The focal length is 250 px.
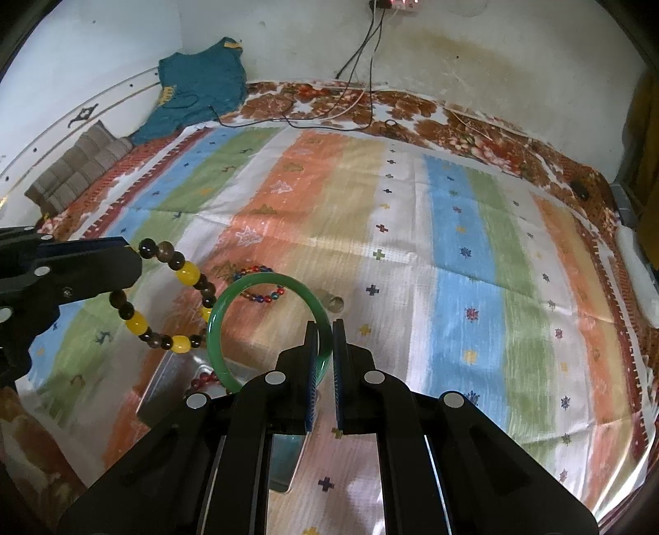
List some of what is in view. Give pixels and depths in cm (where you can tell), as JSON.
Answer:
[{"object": "tray", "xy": [168, 387], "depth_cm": 18.6}, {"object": "green bangle", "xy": [263, 325]}]

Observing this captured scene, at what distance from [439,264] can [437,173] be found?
0.929ft

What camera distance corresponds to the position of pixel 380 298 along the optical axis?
30.9 cm

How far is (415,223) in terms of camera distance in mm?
398

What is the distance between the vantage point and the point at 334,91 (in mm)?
777

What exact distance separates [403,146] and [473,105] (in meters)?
0.464

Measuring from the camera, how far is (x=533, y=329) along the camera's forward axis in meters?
0.281

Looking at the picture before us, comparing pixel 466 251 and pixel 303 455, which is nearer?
pixel 303 455

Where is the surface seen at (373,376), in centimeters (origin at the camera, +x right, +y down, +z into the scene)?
(1.5, 3.6, 7.8)

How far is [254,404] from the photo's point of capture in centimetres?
6.5

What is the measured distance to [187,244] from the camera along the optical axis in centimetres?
34.4

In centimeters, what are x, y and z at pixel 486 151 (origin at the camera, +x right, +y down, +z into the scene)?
(49.4, -36.8, 62.1)

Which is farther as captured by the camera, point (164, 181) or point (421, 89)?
point (421, 89)

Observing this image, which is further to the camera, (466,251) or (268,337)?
(466,251)

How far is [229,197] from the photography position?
421 millimetres

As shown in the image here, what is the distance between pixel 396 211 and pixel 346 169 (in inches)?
6.01

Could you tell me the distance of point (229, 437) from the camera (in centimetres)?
5.1

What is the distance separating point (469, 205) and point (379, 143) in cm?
28.1
